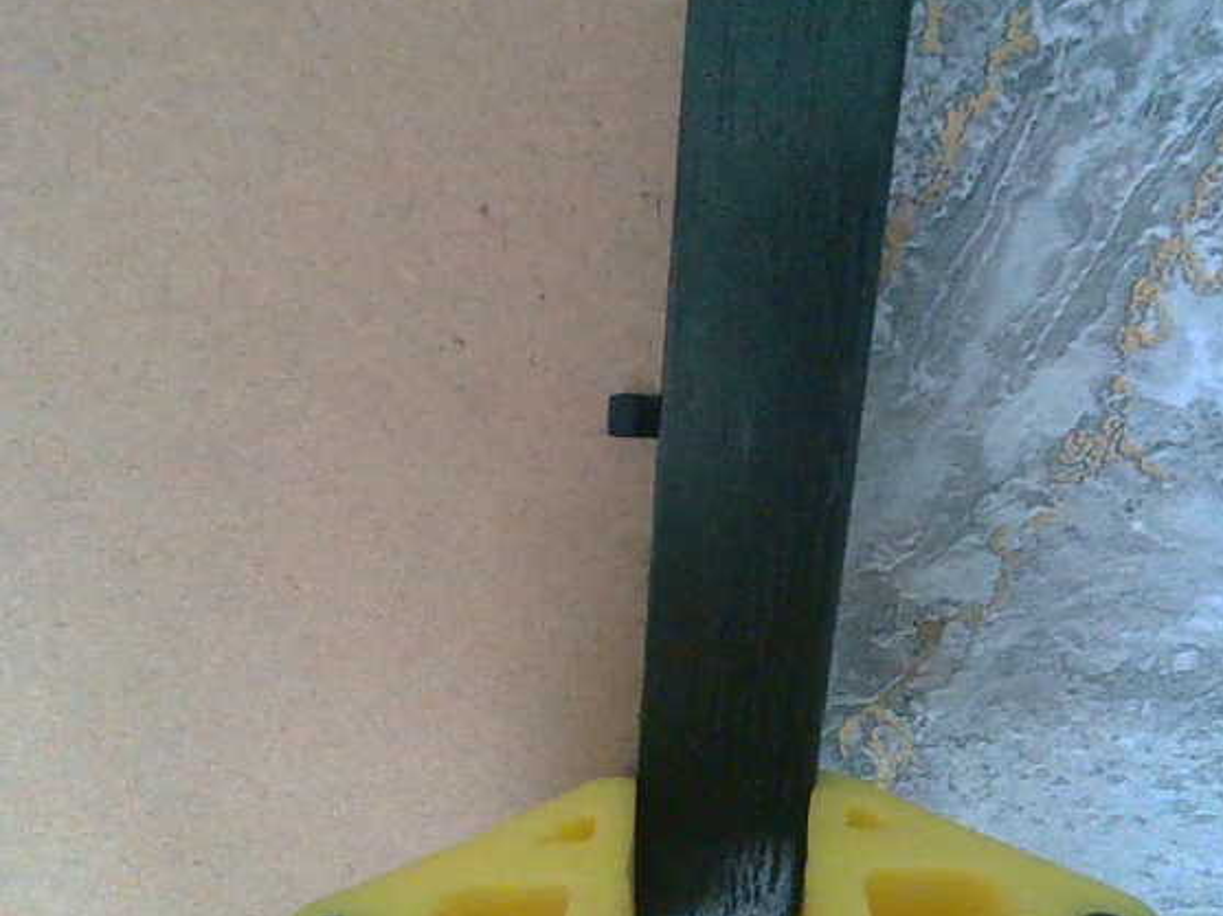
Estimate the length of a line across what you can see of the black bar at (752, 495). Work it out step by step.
Actual size ~ 1.8 cm
Opposite edges: (657, 488), (849, 504)
Size in the image = sqrt((849 - 657)**2 + (504 - 488)**2) = 193 px
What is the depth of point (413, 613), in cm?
11.5
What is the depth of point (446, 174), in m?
0.101
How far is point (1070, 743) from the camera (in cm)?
10.7
